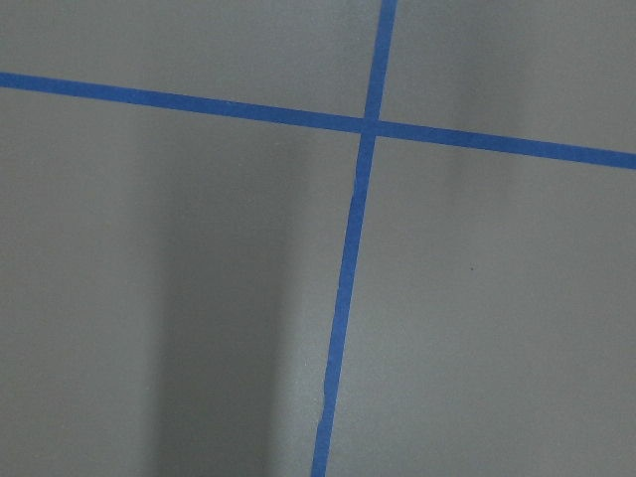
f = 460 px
In this picture, how far from the camera is pixel (491, 243)?

30.4 centimetres.

What's the depth of pixel (20, 186) in this frame?

31.8 centimetres.

Report the depth value at pixel (101, 347).

32.4 centimetres.

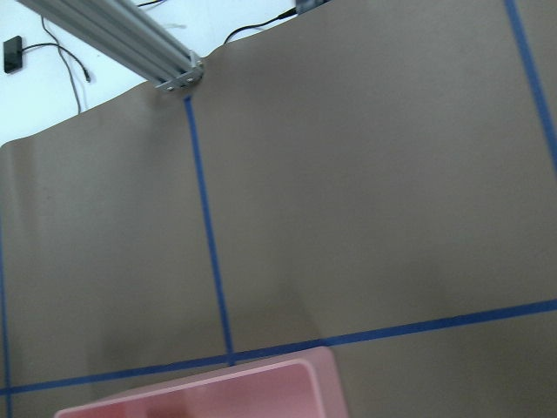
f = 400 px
In this picture, how far from the camera is pixel (481, 211)?

41.8 centimetres.

What's the depth of pixel (530, 159) in this frame?

40.6 centimetres.

Report the depth value at pixel (144, 80).

62.5 centimetres.

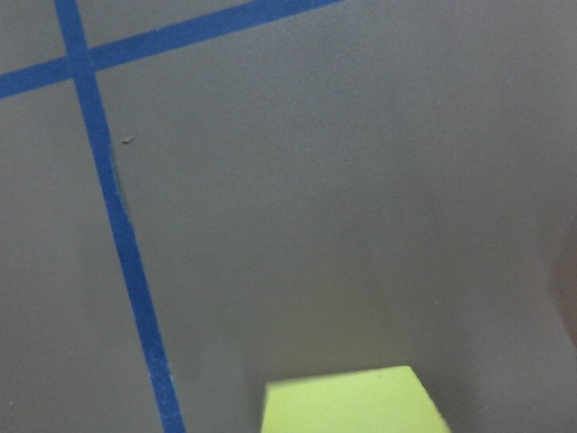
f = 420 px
In this picture, how far from the camera is pixel (318, 80)?

17.4 centimetres.

What's the depth of pixel (568, 158) in this frame?

16.9 centimetres.

Report the depth value at pixel (374, 198).

17.6 centimetres.

